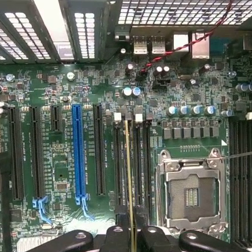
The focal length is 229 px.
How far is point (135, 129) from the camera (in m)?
0.236
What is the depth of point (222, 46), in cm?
23.8
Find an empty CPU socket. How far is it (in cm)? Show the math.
Location: (190, 195)
Opposite edges: (166, 193), (225, 193)
Apparent size = 225 - 166 = 59 px
Actual size ≈ 6.7 cm
Distance = focal length * actual size / apparent size = 229 * 6.7 / 59 = 26.0 cm
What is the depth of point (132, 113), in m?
0.237
